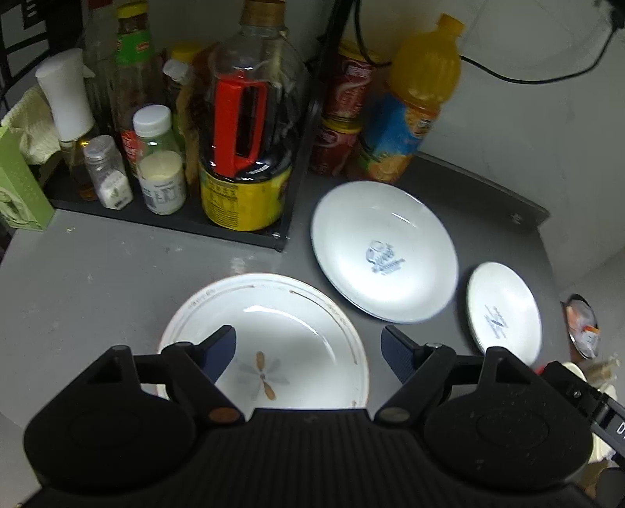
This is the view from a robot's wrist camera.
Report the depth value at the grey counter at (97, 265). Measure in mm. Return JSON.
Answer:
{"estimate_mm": 281}
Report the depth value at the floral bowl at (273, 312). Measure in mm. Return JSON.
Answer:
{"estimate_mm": 295}
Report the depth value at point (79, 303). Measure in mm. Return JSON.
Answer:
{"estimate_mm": 254}
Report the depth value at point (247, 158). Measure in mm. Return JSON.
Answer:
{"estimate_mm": 251}
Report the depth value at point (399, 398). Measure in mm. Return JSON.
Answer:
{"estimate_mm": 67}
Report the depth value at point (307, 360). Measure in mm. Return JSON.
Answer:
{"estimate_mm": 282}
